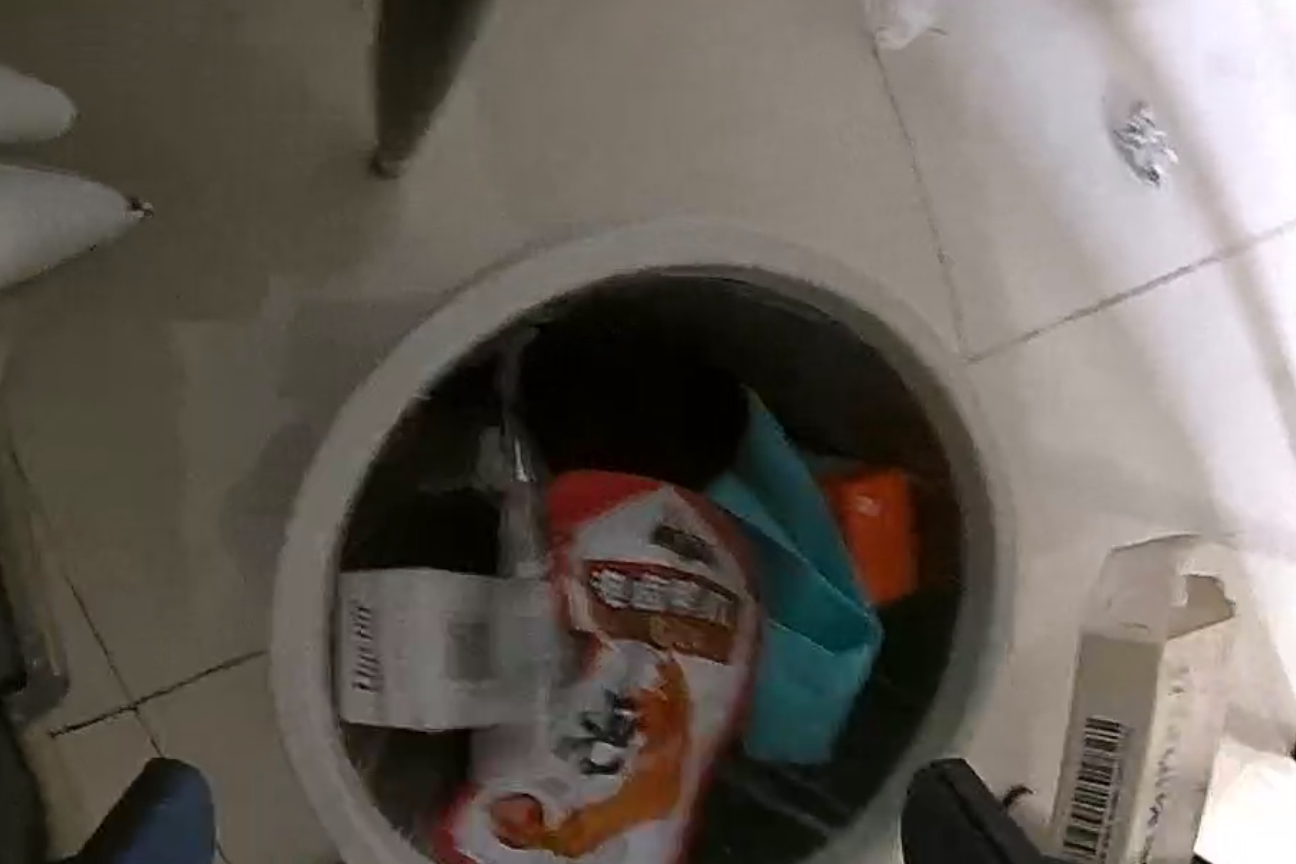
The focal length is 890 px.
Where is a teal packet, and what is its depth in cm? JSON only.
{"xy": [811, 605], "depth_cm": 28.9}
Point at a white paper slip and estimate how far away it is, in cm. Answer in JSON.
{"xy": [423, 651], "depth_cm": 24.5}
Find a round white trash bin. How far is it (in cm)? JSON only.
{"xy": [312, 577], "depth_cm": 22.5}
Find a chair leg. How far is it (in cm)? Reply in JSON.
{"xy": [423, 15], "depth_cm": 19.2}
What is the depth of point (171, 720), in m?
0.483
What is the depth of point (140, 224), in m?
0.422
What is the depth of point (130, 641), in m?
0.468
